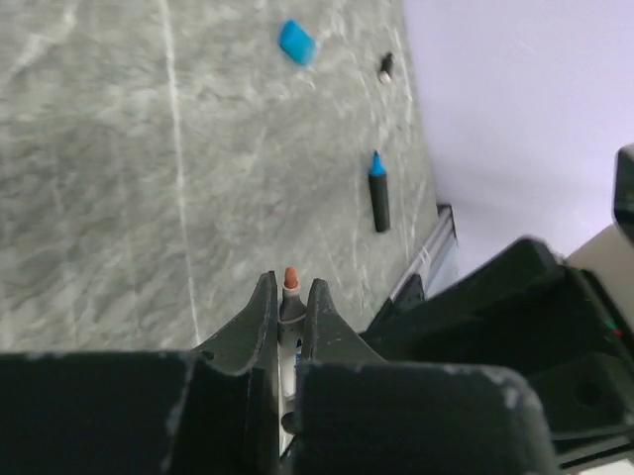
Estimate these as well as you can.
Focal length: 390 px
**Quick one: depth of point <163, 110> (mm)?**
roughly 246 millimeters

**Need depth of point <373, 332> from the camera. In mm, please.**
roughly 172 millimeters

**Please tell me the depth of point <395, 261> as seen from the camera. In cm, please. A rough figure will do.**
roughly 53 centimeters

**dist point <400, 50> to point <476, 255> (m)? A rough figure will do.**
roughly 0.40 meters

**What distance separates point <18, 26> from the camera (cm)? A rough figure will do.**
roughly 18 centimeters

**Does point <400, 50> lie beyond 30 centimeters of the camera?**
yes

